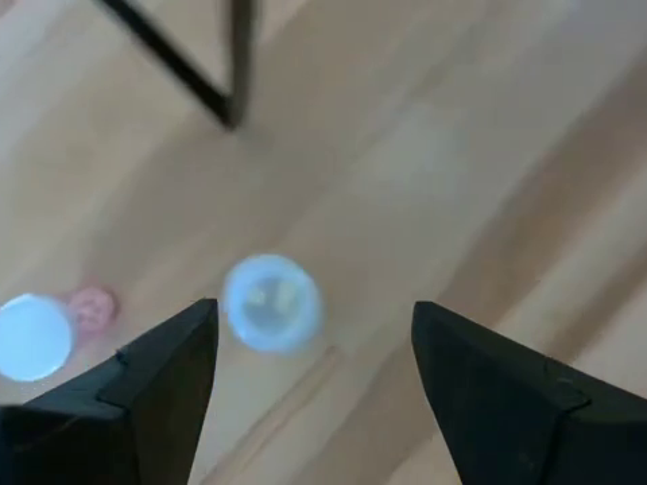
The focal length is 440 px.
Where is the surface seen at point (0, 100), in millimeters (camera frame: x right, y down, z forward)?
(-154, -68, 194)

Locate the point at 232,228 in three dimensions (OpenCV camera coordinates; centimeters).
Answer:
(-4.5, -0.7, 21.4)

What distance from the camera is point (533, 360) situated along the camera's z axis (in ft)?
0.25

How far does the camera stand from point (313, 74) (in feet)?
0.71

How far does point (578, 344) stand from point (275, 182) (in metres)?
0.19

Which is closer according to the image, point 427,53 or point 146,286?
point 146,286

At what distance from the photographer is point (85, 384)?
61 millimetres

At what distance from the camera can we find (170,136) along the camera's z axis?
0.21 m

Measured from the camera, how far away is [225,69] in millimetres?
208

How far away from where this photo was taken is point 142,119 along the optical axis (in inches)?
8.09

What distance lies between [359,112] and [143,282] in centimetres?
13.7

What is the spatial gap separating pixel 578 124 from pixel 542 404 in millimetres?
224

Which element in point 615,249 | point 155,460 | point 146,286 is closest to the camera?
point 155,460

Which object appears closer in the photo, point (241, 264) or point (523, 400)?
point (523, 400)

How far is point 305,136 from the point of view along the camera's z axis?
0.22 meters

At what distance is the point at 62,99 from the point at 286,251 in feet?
0.43

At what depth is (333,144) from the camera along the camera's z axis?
0.22 meters

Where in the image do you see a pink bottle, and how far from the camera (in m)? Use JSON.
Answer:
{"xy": [33, 334], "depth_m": 0.129}

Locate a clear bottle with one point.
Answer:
(270,302)
